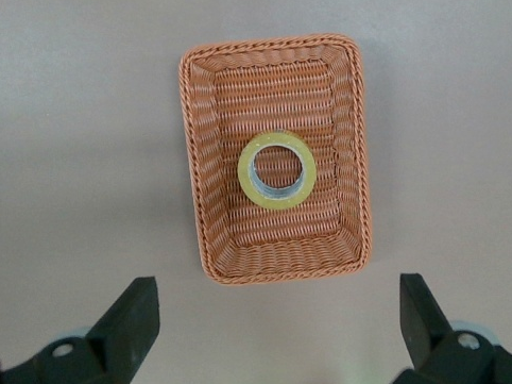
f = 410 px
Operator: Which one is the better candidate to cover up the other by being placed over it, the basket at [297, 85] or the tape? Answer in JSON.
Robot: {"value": "the basket"}
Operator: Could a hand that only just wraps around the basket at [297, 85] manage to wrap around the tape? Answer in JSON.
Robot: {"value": "yes"}
